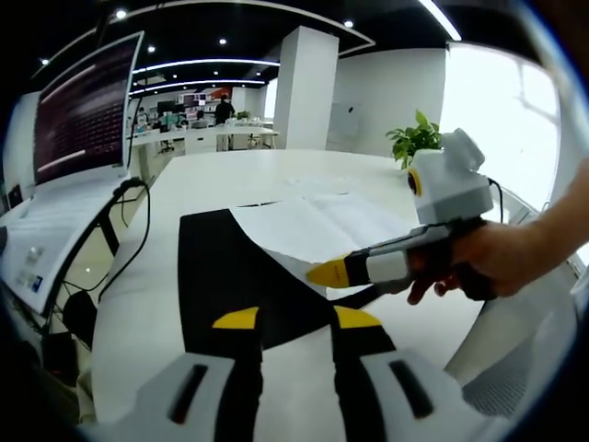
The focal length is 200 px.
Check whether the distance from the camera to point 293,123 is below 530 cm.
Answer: Yes.
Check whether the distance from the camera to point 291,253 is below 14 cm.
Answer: No.
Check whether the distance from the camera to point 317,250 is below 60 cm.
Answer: Yes.
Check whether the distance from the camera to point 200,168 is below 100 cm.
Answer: Yes.
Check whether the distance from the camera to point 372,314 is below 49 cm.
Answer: Yes.
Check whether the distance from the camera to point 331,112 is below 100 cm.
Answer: No.
